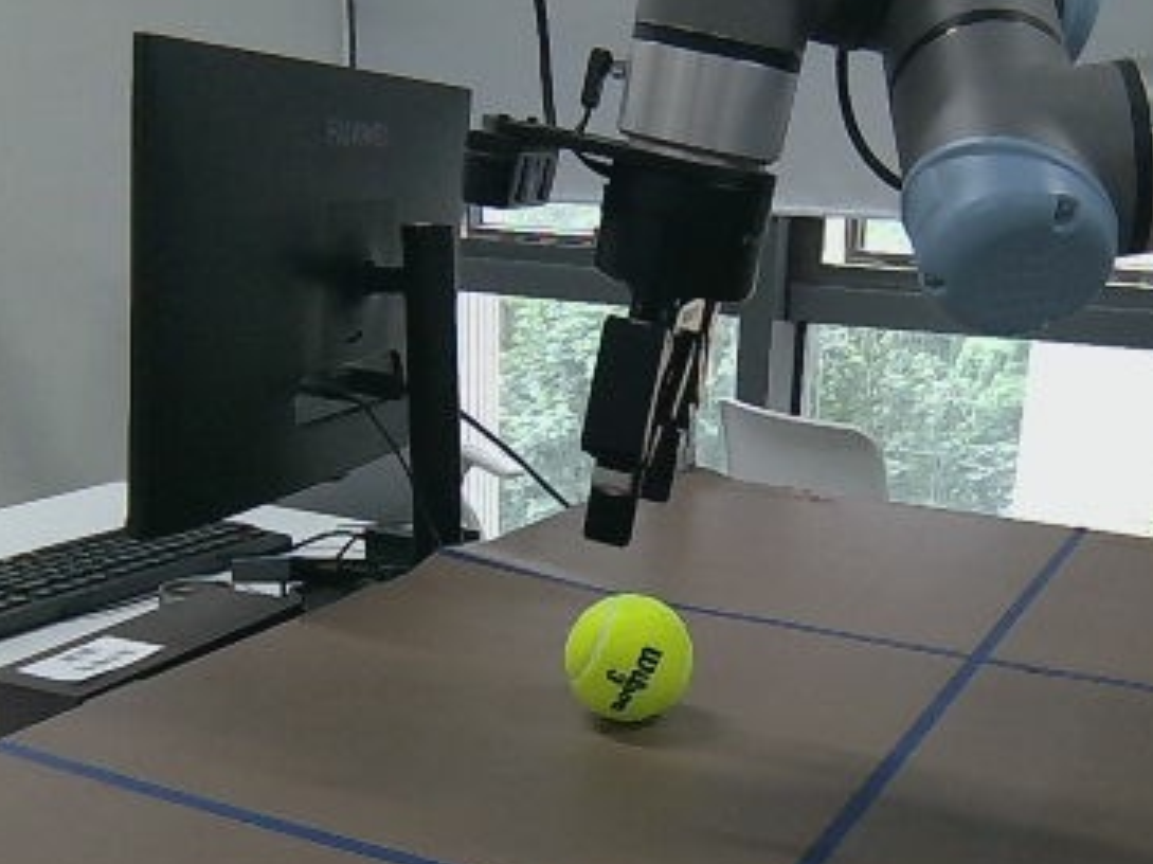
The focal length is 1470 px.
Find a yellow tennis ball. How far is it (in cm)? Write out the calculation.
Position in the image: (624, 643)
Edges: (628, 595), (628, 722)
Span in pixels = 722 - 595 = 127 px
Real span: about 6.7 cm
Distance from the camera = focal length * real span / span in pixels = 1470 * 6.7 / 127 = 77.6 cm
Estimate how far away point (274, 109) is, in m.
1.011
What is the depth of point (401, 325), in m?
1.248
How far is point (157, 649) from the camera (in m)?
0.953
